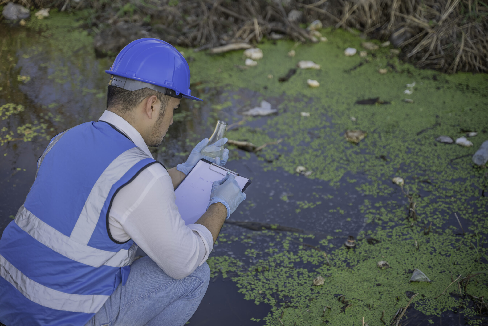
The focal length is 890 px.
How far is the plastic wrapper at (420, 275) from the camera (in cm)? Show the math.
Endpoints: (409, 280), (430, 280)
Actual size ≈ 8.6 cm
Size in pixels = 430 − 409 = 21 px
Distance = focal length × actual size ÷ size in pixels = 890 × 8.6 ÷ 21 = 364.5 cm
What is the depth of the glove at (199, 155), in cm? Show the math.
Endpoints: (176, 166), (228, 153)
Actual size ≈ 16.7 cm
Size in pixels = √((228 − 176)² + (166 − 153)²) = 54 px
Distance = focal length × actual size ÷ size in pixels = 890 × 16.7 ÷ 54 = 275.2 cm
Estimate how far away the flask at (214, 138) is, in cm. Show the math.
Endpoints: (223, 121), (211, 157)
Actual size ≈ 11.6 cm
Size in pixels = √((223 − 211)² + (157 − 121)²) = 38 px
Distance = focal length × actual size ÷ size in pixels = 890 × 11.6 ÷ 38 = 271.7 cm
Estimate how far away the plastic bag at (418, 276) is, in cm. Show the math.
Endpoints: (409, 280), (430, 280)
Actual size ≈ 8.6 cm
Size in pixels = 430 − 409 = 21 px
Distance = focal length × actual size ÷ size in pixels = 890 × 8.6 ÷ 21 = 364.5 cm
